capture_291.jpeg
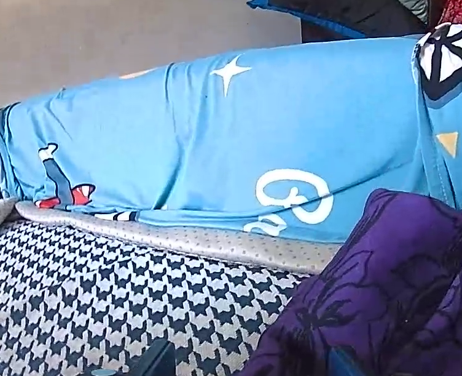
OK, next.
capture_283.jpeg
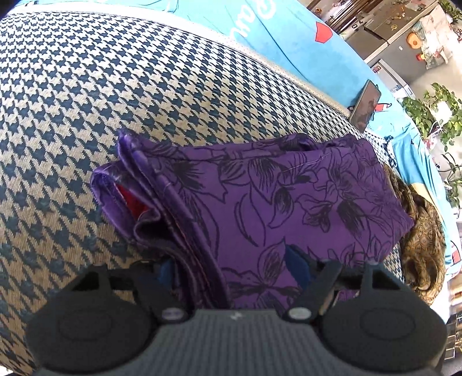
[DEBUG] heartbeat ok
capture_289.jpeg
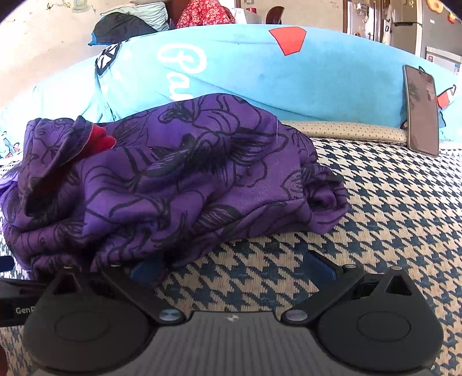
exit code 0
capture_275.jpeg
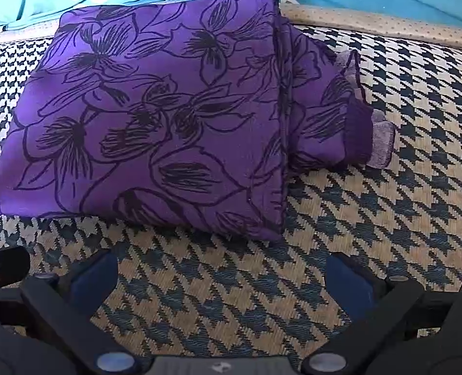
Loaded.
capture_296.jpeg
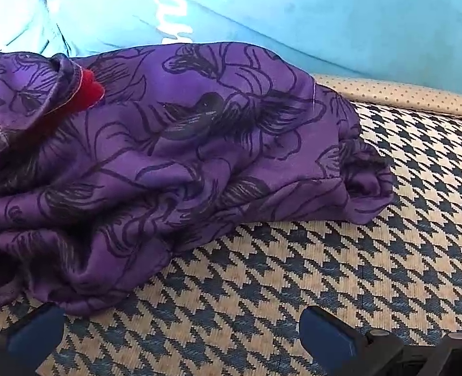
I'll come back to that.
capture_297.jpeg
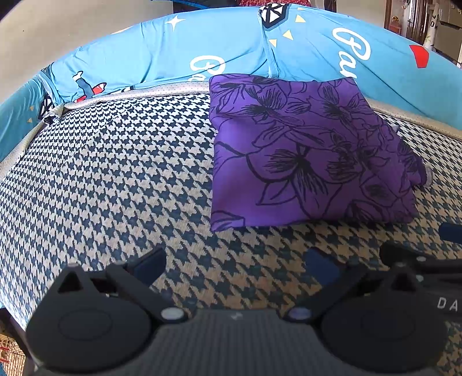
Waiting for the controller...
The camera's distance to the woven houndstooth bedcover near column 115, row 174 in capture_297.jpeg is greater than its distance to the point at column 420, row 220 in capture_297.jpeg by 8.3cm.
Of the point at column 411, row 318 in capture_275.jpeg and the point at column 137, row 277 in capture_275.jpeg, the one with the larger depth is the point at column 137, row 277 in capture_275.jpeg.
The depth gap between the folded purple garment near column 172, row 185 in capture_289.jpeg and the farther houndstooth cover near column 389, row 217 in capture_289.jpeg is 5.5cm.
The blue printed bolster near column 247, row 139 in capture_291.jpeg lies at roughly 41.7cm from the camera.
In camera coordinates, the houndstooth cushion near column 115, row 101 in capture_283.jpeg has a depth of 18.7cm.
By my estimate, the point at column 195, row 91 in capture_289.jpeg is 31.0cm from the camera.
